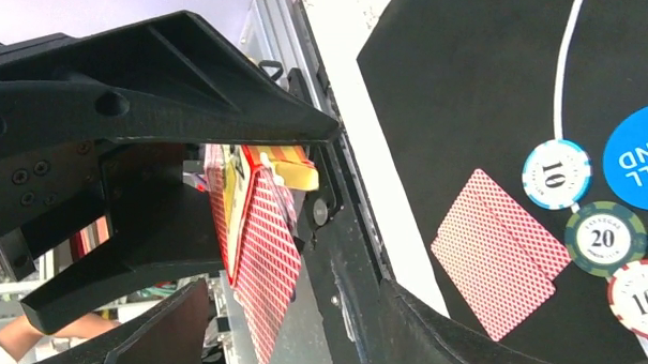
The straight-line distance between the gripper tips and the blue disc at (624, 155) is 18.2 cm.
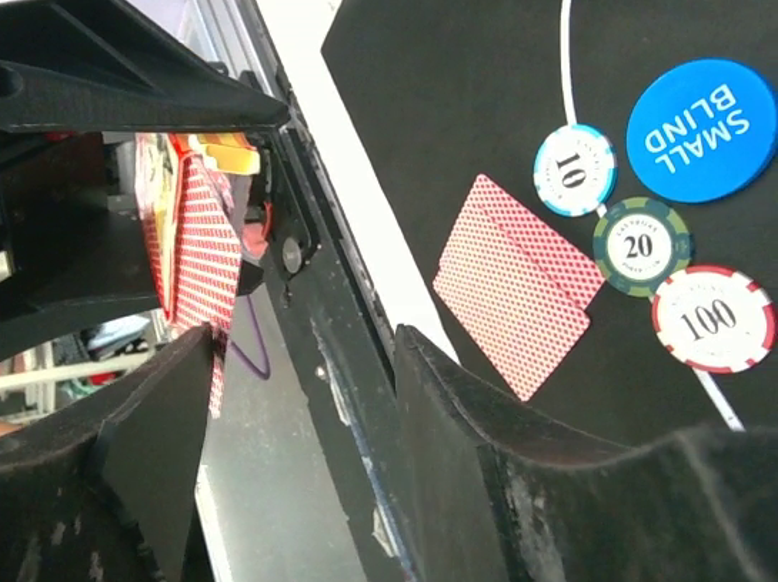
The straight-line distance between the gripper tips and the blue disc at (703, 124) is 16.3 cm.
